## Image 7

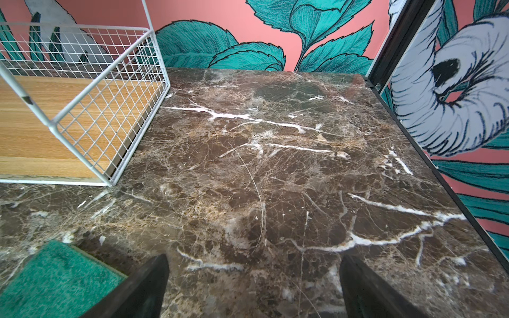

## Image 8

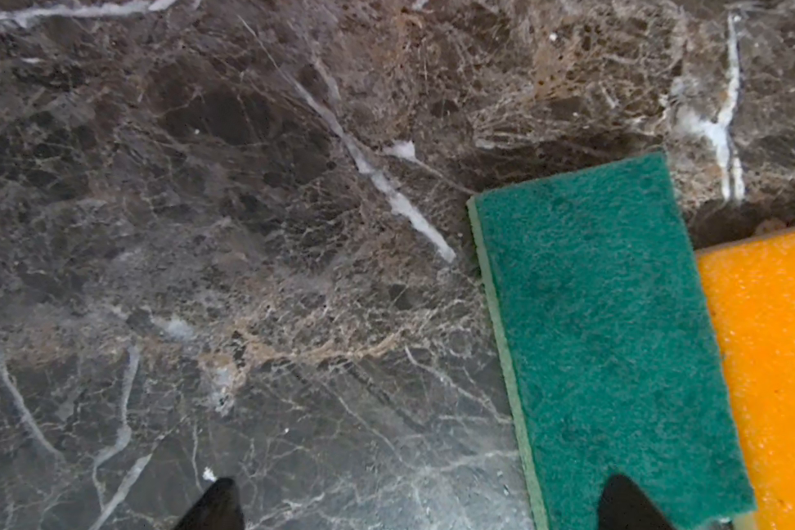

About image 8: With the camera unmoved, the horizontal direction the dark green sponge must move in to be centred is left.
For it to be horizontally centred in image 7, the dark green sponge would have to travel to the right.
